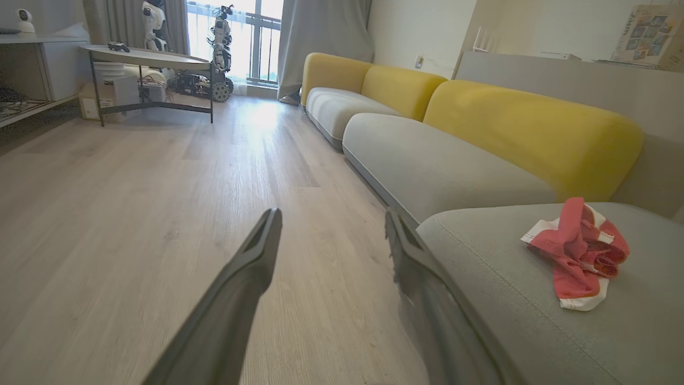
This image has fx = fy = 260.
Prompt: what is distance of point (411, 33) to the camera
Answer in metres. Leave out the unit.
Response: 2.666

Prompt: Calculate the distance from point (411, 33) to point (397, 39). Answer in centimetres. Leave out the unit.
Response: 24.7

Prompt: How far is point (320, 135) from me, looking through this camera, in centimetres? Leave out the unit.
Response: 231.5

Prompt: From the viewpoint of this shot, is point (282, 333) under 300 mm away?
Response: Nope.

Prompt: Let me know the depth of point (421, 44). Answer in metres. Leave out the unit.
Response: 2.489

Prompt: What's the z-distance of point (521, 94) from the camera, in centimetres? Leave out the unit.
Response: 131.8

